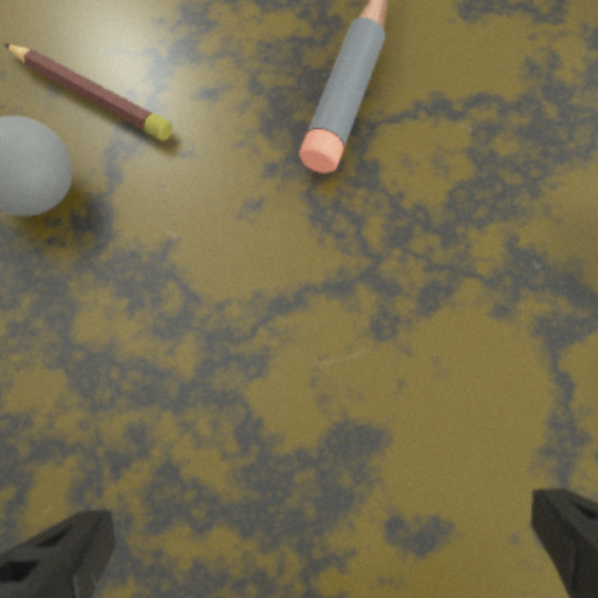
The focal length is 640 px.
Depth-wise, along the approach, the pencil near (95, 93) lies in front of the fingers by 21.0 cm.
The side offset from the fingertips to the marker near (345, 90) works out to 1.3 cm to the right.
Seen from the wrist camera, the ball is offset from the fingertips by 11.4 cm to the left.
Compared with the fingertips, the pencil near (95, 93) sits off to the side by 9.9 cm to the left.
In the end effector frame, the vertical misalignment between the approach axis and the marker near (345, 90) is 8.9 cm up.
Measured from the fingertips in the gripper frame, pixel (284, 299) lies 1.3 cm to the left, 0.6 cm up and 15.1 cm forward.
Seen from the camera, the marker near (345, 90) lies at a depth of 27.2 cm.
The distance separating pixel (83, 378) from the fingertips is 16.9 cm.
